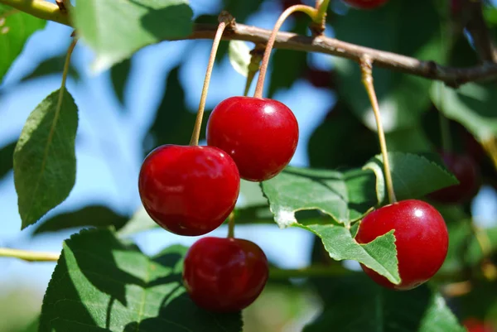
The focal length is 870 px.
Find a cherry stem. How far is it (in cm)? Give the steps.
Position in the image: (378, 123)
Edges: (364, 57), (393, 201)
Size in pixels = √((393 − 364)² + (201 − 57)²) = 147 px
Actual size ≈ 3.4 cm
Distance = focal length × actual size / size in pixels = 870 × 3.4 / 147 = 20.1 cm
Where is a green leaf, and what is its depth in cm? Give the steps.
Position in the image: (45, 156)
Edges: (24, 228), (64, 89)
Size in pixels = √((64 − 24)² + (228 − 89)²) = 145 px
Actual size ≈ 3.2 cm
Distance = focal length × actual size / size in pixels = 870 × 3.2 / 145 = 19.2 cm
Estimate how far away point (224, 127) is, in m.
0.174
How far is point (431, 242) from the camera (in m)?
0.177
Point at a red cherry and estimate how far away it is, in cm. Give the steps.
Position in the image: (189, 188)
Edges: (138, 182), (238, 193)
Size in pixels = √((238 − 138)² + (193 − 182)²) = 101 px
Actual size ≈ 1.9 cm
Distance = focal length × actual size / size in pixels = 870 × 1.9 / 101 = 16.4 cm
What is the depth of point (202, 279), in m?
0.192
